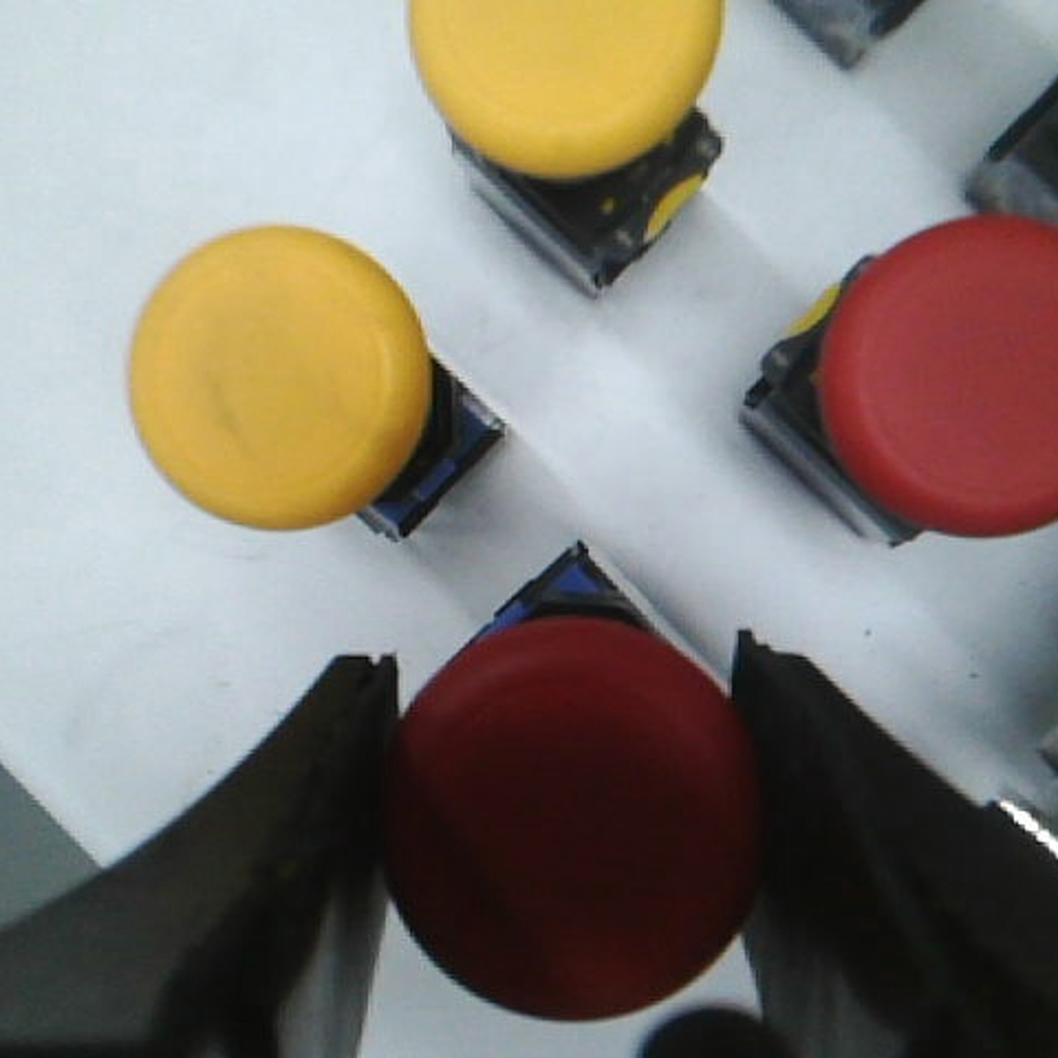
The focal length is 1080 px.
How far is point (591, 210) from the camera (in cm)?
16.9
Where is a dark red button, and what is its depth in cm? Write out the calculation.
Location: (571, 816)
Edge pixels: (434, 961), (711, 677)
Size in pixels = sqrt((711 - 434)^2 + (961 - 677)^2) = 397 px
Real size ≈ 3.8 cm
Depth = focal length * real size / size in pixels = 1080 * 3.8 / 397 = 10.3 cm
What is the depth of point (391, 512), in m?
0.184
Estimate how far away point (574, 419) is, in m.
0.206
